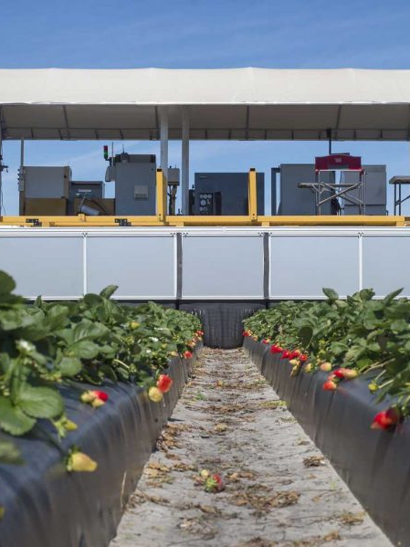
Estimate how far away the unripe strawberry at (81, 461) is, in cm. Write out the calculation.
Edges: (66, 465), (97, 465)
Real size ≈ 10.4 cm
Size in the image = 97 - 66 = 31 px
Focal length ≈ 930 px
Distance = focal length * real size / size in the image = 930 * 10.4 / 31 = 312.0 cm
